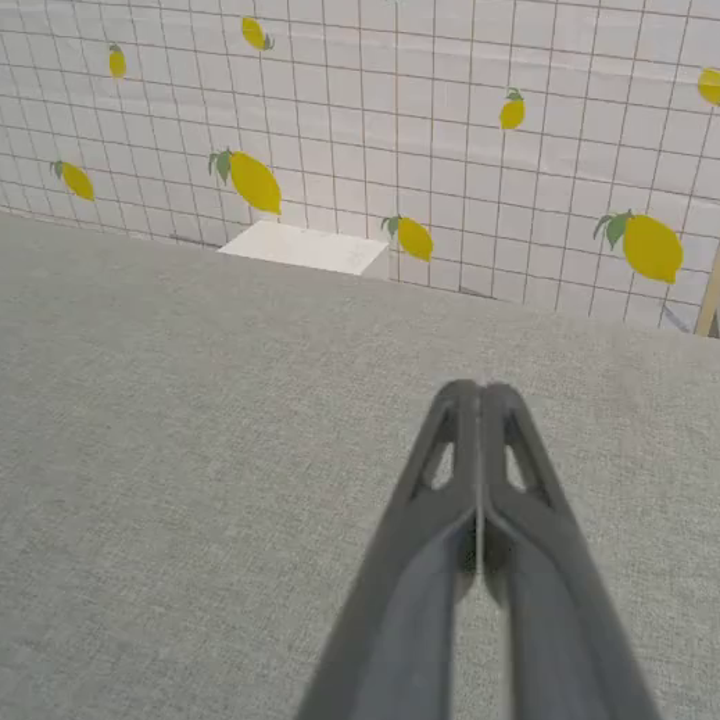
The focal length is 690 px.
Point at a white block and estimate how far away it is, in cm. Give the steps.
Pixel: (290, 237)
Edges: (238, 235), (388, 261)
Size in the image = √((388 − 238)² + (261 − 235)²) = 152 px
Actual size ≈ 23.1 cm
Distance from the camera = focal length × actual size / size in the image = 690 × 23.1 / 152 = 104.9 cm
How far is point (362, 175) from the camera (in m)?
0.97
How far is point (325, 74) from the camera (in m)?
0.91
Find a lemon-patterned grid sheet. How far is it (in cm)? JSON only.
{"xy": [426, 53], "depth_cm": 86.0}
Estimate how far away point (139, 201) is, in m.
1.12
